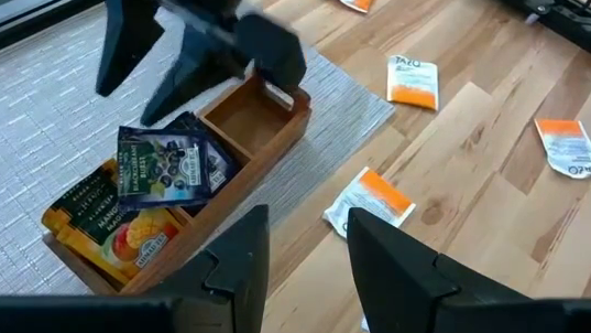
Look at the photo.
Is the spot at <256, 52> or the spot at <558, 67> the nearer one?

The spot at <256, 52>.

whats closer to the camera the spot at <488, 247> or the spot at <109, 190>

The spot at <109, 190>.

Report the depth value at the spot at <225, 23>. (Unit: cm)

23.7 cm.

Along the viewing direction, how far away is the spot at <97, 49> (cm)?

41.3 cm.

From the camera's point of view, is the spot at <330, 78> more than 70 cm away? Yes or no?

No.

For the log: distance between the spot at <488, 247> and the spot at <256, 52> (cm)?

31.4 cm.

